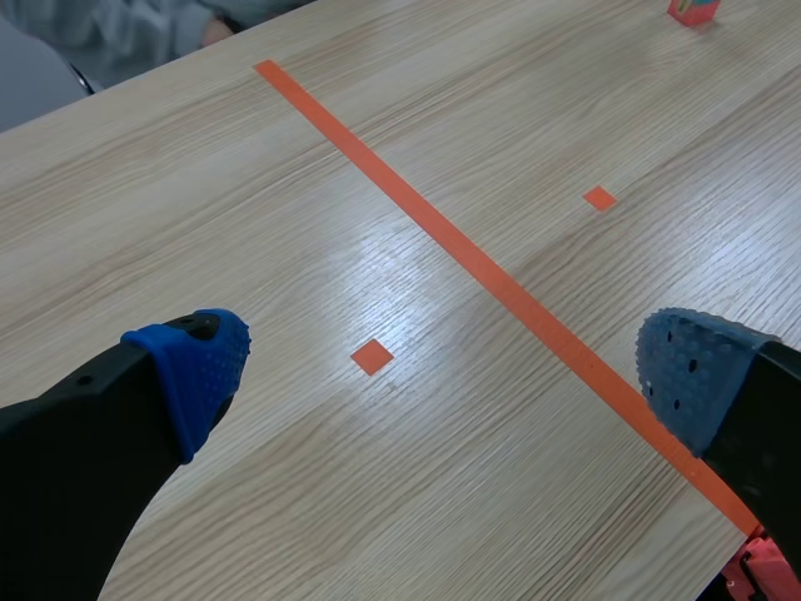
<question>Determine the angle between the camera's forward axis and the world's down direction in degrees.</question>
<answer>32</answer>
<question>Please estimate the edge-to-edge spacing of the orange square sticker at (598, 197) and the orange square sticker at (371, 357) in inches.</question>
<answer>7.8</answer>
